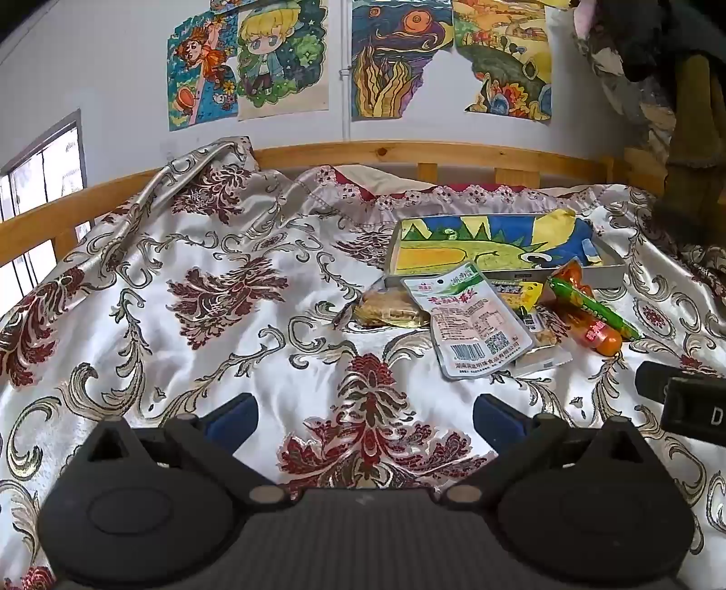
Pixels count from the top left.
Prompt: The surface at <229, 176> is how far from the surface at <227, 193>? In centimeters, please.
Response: 3.6

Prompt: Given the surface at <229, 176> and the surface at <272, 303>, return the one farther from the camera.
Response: surface at <229, 176>

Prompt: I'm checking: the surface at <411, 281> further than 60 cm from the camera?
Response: Nope

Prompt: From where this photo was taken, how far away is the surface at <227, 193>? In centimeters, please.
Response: 56.8

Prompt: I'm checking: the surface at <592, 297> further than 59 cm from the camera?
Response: Nope

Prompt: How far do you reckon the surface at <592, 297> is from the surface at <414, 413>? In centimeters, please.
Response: 26.6

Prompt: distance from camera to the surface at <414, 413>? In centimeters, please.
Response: 25.6

